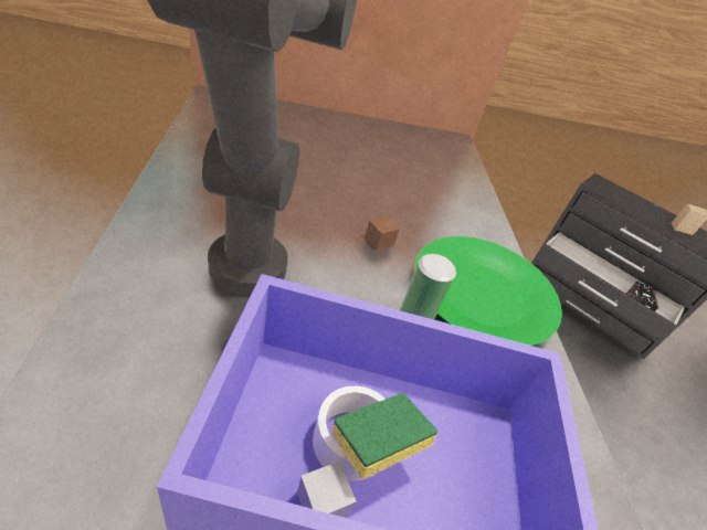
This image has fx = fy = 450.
For this image, determine the depth of the can at (429,286). A rough figure will do. Spell it out.
twenty-four inches
Looking at this photo, is the spot at pixel (568,506) or the block at (381,233) farther from where the picture was taken?
the block at (381,233)
Compare the plate at (496,292) with the spot at pixel (244,236): which one is closer to the camera?
the spot at pixel (244,236)
Can you tell how far the spot at pixel (568,306) is from the camera? A rough figure will do. Spell it out.
eighty-three inches
From where this photo was taken, how far away is the spot at pixel (376,445)? A rough figure will do. Spell it out.
eighteen inches
Which is at less depth: the spot at pixel (211,434) or the spot at pixel (151,292)?
the spot at pixel (211,434)
quick q: the spot at pixel (123,186) under 67 inches from the cam?
no
